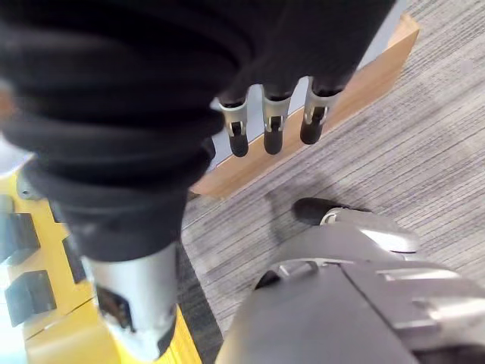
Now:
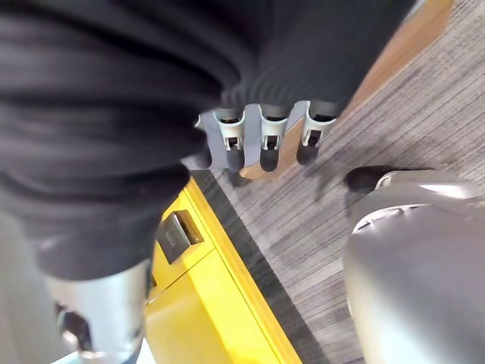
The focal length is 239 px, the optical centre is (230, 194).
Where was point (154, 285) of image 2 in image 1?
[55, 307]
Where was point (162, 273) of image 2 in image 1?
[65, 294]
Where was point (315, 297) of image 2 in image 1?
hidden
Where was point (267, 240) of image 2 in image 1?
[205, 263]
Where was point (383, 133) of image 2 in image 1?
[330, 170]
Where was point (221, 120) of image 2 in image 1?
moved
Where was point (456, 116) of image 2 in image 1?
[394, 165]
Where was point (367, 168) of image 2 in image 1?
[315, 200]
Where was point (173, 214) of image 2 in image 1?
hidden
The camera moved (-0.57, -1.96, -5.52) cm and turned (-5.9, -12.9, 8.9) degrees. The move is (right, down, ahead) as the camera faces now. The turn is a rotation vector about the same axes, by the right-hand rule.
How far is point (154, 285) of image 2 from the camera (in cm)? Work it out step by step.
In image 1: (55, 307)
Lens distortion: small
With the camera's turn undone = (55, 307) rotated by (5.9, 12.9, -8.9) degrees = (146, 285)
Parallax in x = 146 - 154 = -8 px, too small to triangulate
Estimated depth ~ 73.0 cm
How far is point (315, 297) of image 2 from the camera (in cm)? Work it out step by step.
In image 1: hidden, so can't triangulate
Estimated depth ~ 67.6 cm
